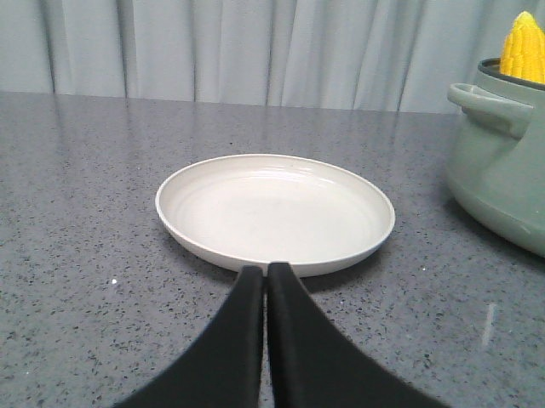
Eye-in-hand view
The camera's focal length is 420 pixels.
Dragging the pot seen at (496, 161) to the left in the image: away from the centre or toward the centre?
toward the centre
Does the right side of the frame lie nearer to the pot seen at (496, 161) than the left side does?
yes
